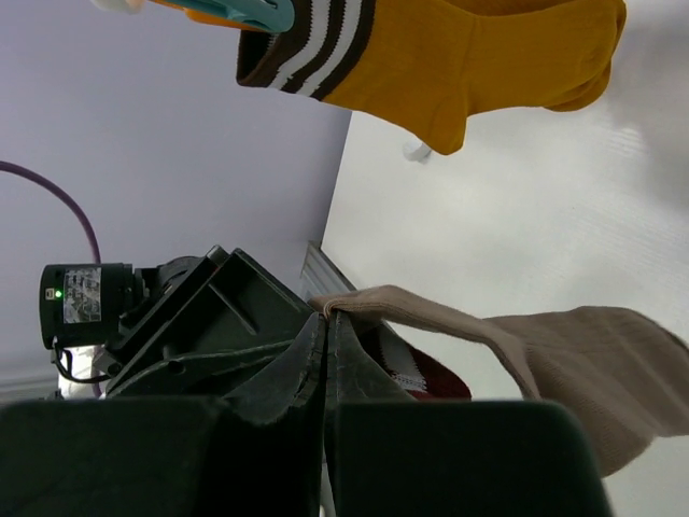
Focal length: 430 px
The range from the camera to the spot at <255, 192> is 80.8 cm.
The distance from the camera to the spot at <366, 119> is 73.2 cm.
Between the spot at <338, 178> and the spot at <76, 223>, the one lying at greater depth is the spot at <338, 178>.
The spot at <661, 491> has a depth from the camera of 34.2 cm.
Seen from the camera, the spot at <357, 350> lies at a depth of 10.2 cm.
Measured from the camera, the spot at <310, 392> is 7.8 cm away.
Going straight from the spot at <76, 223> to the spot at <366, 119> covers 51.0 cm.
